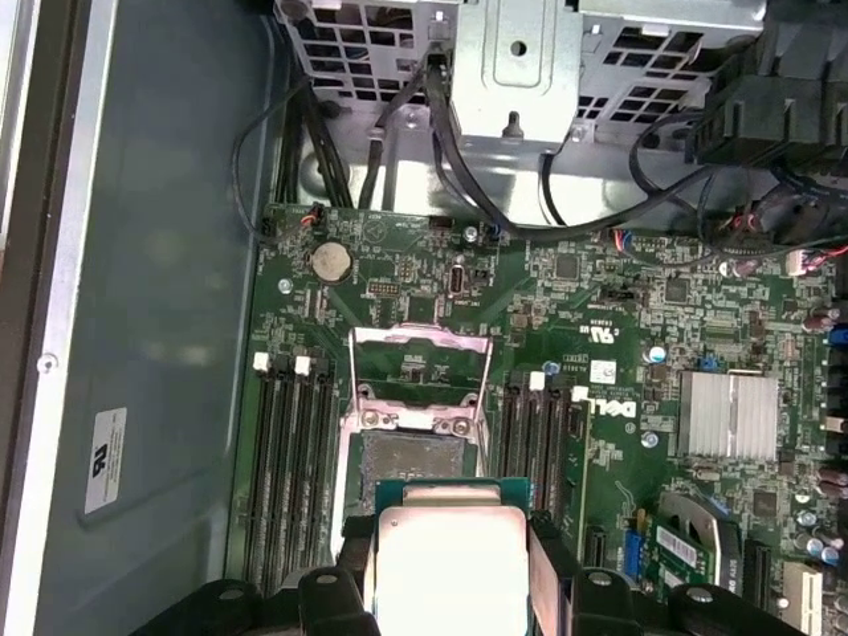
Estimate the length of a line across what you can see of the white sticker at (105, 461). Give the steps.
True size ≈ 3.0 cm
Endpoints: (100, 508), (111, 409)
Size in pixels = √((111 − 100)² + (508 − 409)²) = 100 px
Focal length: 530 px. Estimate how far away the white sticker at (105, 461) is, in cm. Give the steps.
Distance from the camera = focal length × true size / size in pixels = 530 × 3.0 / 100 = 15.9 cm
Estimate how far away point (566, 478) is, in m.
0.262
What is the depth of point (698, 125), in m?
0.230
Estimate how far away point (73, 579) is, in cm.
15.0
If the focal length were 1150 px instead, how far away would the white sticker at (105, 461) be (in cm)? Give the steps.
Distance from the camera = focal length × true size / size in pixels = 1150 × 3.0 / 100 = 34.5 cm
